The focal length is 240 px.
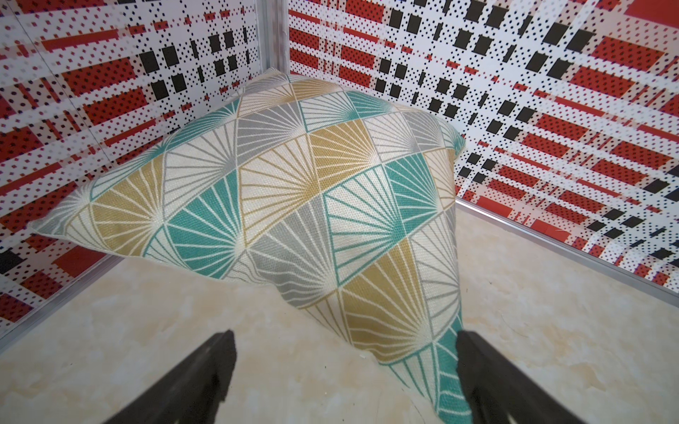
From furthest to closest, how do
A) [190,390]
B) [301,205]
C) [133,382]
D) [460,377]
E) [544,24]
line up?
[544,24]
[133,382]
[301,205]
[460,377]
[190,390]

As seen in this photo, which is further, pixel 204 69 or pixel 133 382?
pixel 204 69

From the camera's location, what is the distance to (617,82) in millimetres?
327

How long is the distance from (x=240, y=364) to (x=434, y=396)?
0.652 ft

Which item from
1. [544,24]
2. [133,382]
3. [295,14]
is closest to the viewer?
[133,382]

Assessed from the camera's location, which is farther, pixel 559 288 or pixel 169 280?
pixel 559 288

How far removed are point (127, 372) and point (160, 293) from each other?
0.077 metres

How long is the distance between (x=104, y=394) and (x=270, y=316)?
15.9 centimetres

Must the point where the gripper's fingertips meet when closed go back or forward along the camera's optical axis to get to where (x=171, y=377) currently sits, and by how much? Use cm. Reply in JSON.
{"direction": "back", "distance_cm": 2.5}

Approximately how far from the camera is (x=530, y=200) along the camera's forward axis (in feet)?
1.585

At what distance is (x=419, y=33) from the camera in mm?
387

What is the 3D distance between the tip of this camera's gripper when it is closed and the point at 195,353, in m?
0.052

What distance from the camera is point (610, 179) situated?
403mm

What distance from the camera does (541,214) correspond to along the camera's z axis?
1.610 ft

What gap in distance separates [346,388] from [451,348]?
5.44 inches

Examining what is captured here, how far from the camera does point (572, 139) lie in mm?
390

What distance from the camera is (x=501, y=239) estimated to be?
1.448ft

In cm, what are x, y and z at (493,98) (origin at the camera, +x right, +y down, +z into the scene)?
(25.2, -17.4, 40.1)

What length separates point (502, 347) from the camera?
0.316m

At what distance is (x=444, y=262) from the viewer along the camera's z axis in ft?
0.707

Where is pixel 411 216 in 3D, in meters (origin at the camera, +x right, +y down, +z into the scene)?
(0.062, 0.006, 0.220)

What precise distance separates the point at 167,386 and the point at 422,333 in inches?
6.55

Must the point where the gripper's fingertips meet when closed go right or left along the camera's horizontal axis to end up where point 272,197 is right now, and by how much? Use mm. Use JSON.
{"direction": "left", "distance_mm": 60}

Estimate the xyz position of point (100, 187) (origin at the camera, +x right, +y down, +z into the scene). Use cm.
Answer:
(-23.1, -2.0, 22.6)

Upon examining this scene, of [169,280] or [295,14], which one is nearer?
[169,280]

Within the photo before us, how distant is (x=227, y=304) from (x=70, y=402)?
0.144 metres

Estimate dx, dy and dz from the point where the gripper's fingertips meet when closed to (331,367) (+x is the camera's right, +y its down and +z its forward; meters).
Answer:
(-0.013, 0.118, 0.176)
